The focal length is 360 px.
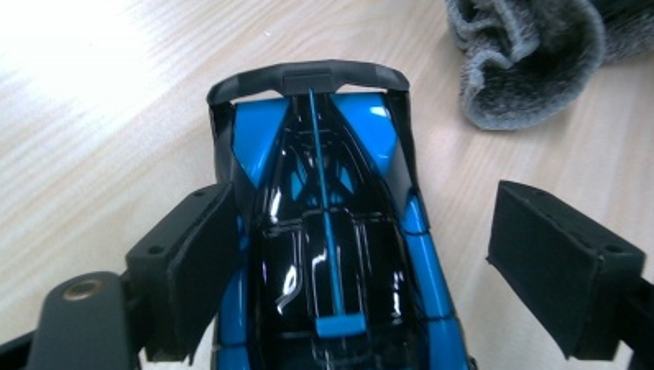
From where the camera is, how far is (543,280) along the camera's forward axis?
73mm

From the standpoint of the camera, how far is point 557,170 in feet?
0.489

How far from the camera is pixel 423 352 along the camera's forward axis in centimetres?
9.0

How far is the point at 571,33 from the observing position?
5.38 inches

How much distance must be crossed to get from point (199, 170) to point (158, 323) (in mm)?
88

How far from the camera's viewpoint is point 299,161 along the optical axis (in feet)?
0.350

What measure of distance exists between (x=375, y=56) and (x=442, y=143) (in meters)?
0.060

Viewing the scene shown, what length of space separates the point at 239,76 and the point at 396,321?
91 millimetres

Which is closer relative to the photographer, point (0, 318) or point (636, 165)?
point (0, 318)

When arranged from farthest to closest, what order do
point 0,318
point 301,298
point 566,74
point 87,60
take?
1. point 87,60
2. point 566,74
3. point 0,318
4. point 301,298

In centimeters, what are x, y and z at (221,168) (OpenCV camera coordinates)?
(-3.3, -0.5, 11.2)

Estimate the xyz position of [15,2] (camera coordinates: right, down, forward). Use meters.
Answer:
(-0.166, -0.098, 0.190)

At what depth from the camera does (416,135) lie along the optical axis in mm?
156

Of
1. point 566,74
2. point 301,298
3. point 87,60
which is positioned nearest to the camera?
point 301,298

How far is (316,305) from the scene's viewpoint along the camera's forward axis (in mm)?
86

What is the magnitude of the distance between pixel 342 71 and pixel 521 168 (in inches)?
3.43

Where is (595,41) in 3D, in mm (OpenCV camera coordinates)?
(100, -53, 131)

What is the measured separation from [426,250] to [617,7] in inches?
5.79

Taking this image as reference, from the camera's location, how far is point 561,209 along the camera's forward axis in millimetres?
75

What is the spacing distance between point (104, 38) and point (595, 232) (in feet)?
0.708

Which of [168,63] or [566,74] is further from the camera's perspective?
[168,63]

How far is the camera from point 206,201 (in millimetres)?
80

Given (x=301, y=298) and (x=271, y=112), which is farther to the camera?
(x=271, y=112)
